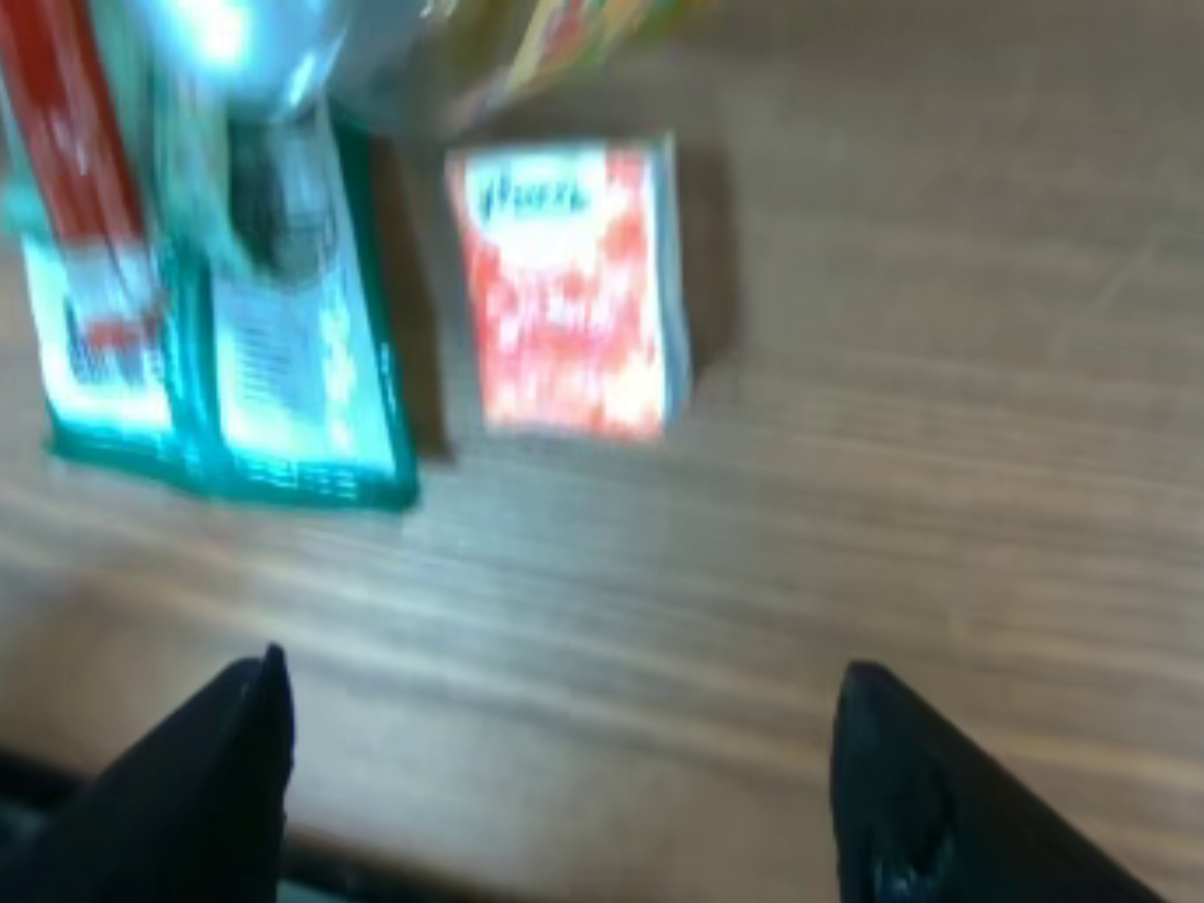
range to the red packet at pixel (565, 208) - 27 centimeters
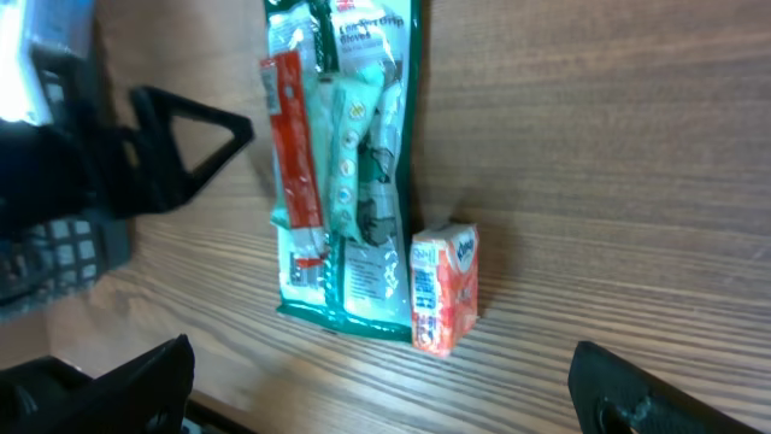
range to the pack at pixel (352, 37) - 27 centimeters
